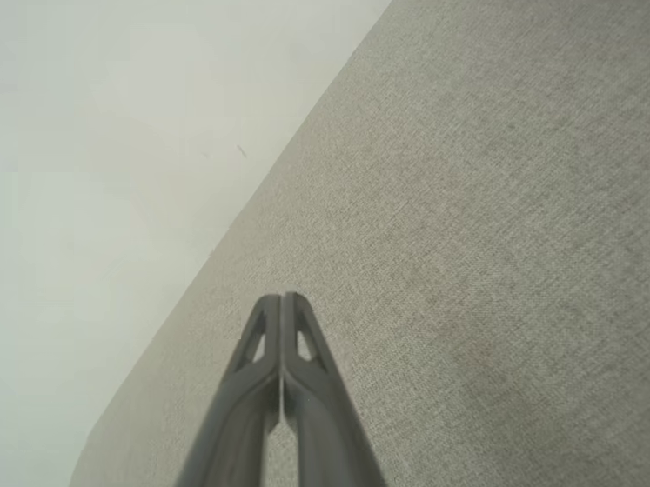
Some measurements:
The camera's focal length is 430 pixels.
quick q: the spot at pixel column 84, row 100 under 0.4 m from the cam? -> no
quick q: the spot at pixel column 117, row 302 under 1.2 m from the cam? -> yes
quick q: the spot at pixel column 608, row 322 under 0.3 m from the cam? -> yes
quick q: the spot at pixel column 578, row 383 under 0.07 m from the cam? -> no
quick q: the spot at pixel column 442, row 365 under 0.4 m from the cam? -> yes
quick q: the spot at pixel column 39, row 63 under 0.3 m from the cam? -> no
